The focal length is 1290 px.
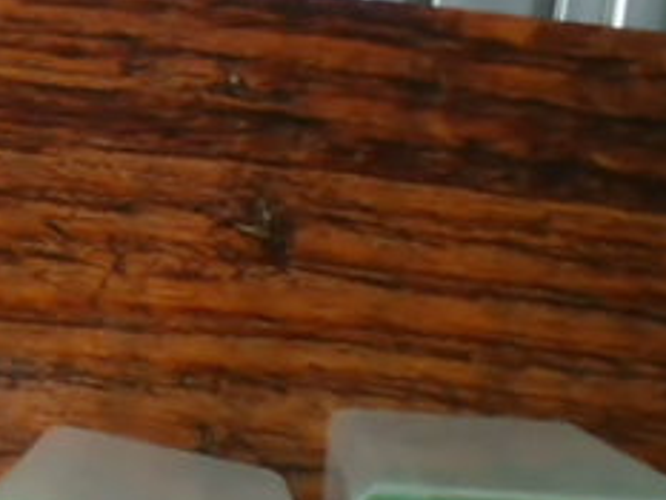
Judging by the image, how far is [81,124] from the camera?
0.408 meters

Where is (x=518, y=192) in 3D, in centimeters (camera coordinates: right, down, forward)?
(5.9, -1.8, 42.1)

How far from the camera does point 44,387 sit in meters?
0.412

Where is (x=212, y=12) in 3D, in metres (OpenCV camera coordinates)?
(-0.038, -0.076, 0.410)

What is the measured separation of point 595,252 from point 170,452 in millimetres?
150

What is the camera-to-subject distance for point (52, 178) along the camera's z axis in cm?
40.8

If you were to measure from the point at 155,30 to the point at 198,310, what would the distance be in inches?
3.58

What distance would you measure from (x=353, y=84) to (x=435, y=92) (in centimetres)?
2.7

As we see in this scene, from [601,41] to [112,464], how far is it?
203mm

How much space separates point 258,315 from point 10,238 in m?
0.084

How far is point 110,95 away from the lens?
16.08 inches

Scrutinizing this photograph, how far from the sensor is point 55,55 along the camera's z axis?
0.406 metres

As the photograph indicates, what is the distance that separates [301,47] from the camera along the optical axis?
1.354ft

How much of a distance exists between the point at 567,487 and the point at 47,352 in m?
0.181

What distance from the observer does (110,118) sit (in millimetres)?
409

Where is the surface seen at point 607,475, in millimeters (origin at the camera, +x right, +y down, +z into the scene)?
(67, 56, 329)

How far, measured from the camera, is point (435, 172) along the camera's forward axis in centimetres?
41.8

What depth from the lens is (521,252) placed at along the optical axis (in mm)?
422
